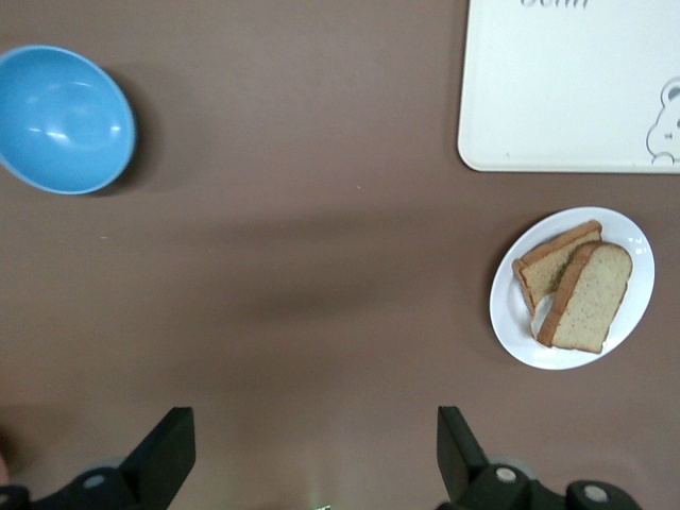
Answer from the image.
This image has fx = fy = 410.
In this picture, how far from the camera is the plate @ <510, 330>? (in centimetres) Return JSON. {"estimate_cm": 53.5}
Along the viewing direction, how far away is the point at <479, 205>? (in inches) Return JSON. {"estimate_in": 20.0}
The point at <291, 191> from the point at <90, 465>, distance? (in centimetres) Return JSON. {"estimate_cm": 47.1}
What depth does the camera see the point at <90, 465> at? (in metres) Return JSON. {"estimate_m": 0.563}
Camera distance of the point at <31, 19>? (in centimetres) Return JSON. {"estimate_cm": 41.4}
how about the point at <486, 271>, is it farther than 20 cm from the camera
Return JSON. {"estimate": true}
